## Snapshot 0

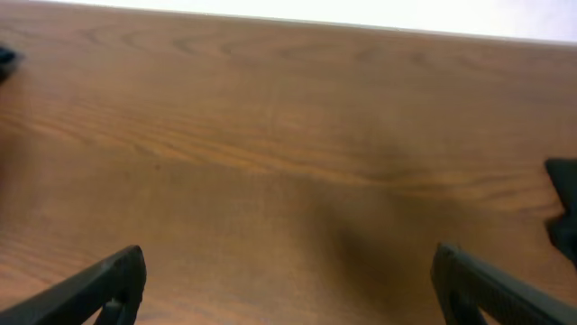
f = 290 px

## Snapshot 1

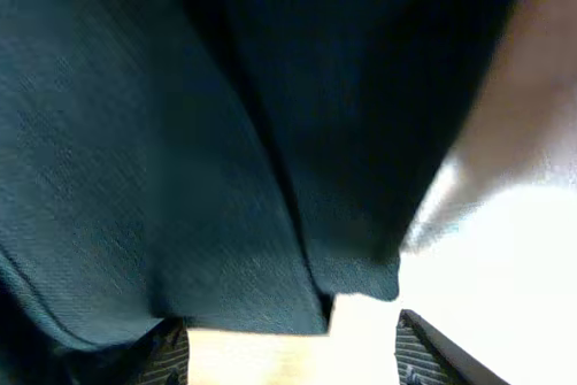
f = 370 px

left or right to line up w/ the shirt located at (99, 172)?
left
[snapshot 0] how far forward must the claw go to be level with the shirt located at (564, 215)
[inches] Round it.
8
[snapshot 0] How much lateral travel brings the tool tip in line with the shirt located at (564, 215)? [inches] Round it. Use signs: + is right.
12
